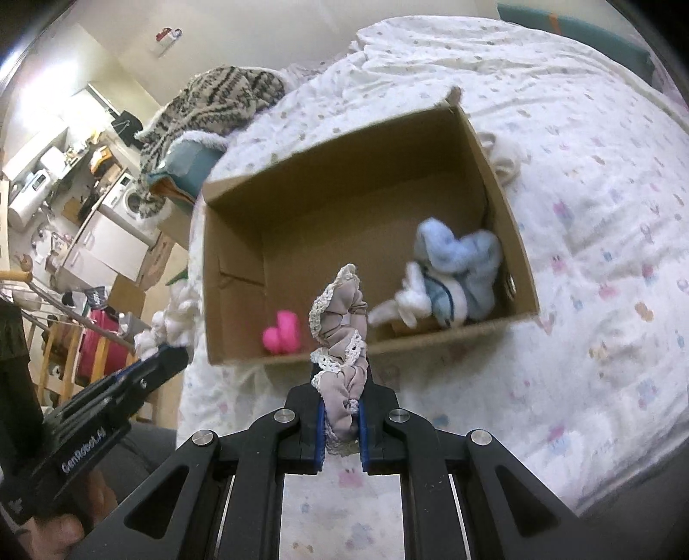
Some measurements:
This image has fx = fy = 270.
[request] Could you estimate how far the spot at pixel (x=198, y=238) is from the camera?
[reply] Depth: 45.5 centimeters.
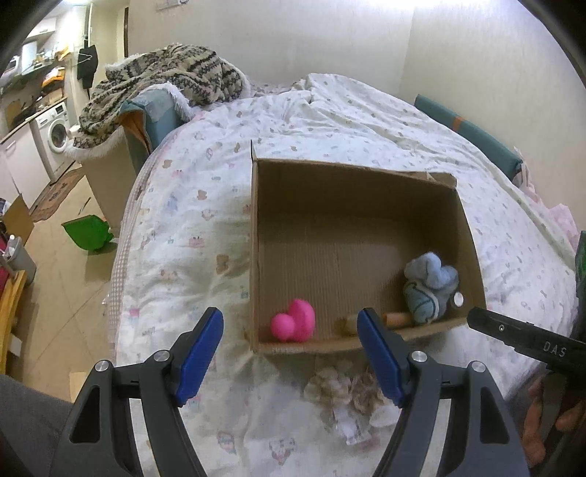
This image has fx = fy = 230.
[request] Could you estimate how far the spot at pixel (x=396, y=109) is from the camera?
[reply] Depth: 97.1 centimeters.
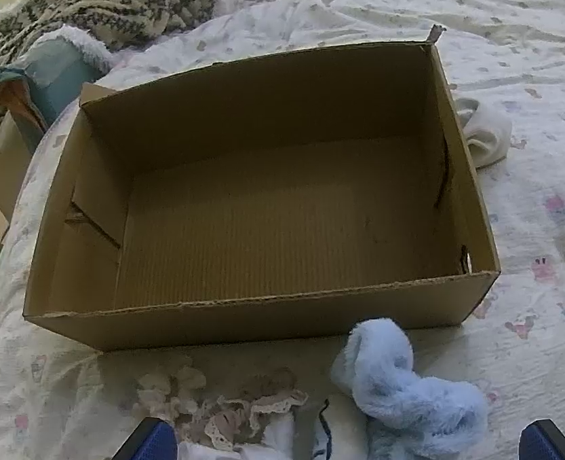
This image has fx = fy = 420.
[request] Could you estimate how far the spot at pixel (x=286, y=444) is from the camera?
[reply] Depth: 20.1 centimeters.
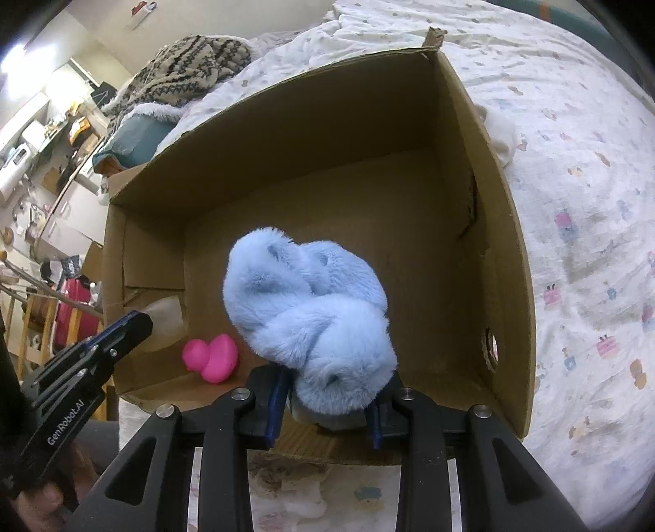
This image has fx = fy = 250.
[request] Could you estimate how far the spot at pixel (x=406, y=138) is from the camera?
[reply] Depth: 15.6 centimeters.
